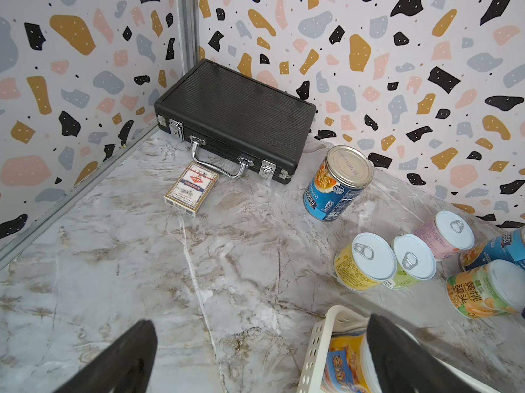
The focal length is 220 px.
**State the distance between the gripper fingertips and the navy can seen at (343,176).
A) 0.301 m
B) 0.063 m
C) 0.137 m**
A)

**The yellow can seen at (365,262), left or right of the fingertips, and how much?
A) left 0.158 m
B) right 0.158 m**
B)

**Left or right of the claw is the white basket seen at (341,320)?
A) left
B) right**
B)

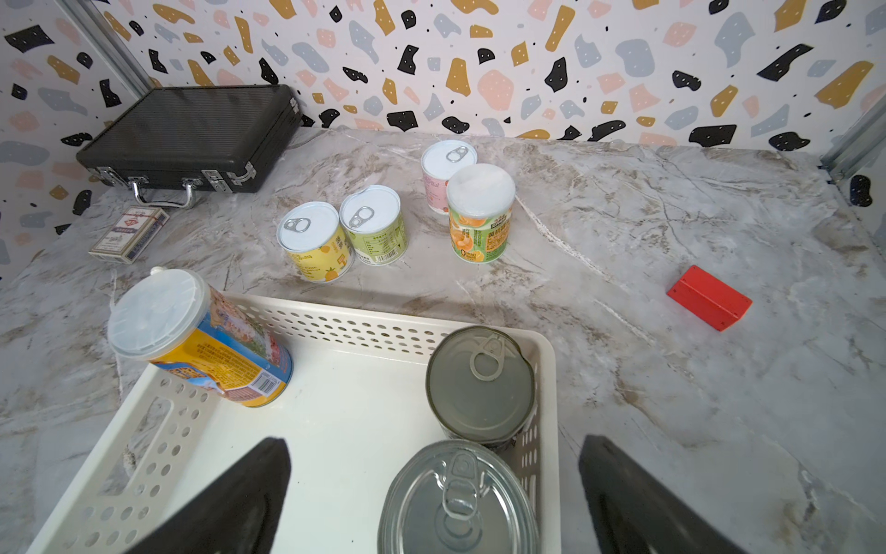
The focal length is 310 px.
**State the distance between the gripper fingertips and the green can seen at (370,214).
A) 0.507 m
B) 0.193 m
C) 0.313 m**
C)

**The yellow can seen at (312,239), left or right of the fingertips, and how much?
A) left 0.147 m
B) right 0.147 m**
A)

